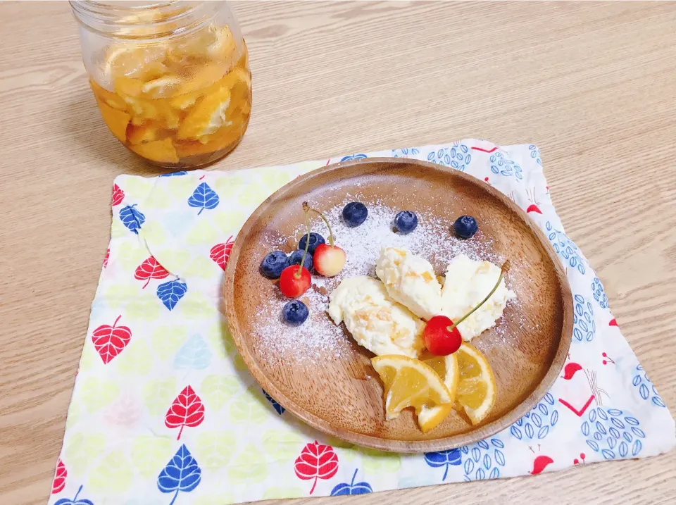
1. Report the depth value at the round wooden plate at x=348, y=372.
It's 0.396 m away.
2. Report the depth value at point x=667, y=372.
It's 0.413 m away.
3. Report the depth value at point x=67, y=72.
It's 0.587 m away.
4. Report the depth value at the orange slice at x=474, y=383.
It's 0.381 m away.
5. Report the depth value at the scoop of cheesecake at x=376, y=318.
It's 0.396 m away.
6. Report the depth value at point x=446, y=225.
It's 0.459 m away.
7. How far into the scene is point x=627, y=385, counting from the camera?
Roughly 0.403 m from the viewpoint.
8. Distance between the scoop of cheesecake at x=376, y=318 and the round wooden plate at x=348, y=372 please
Approximately 0.035 m.
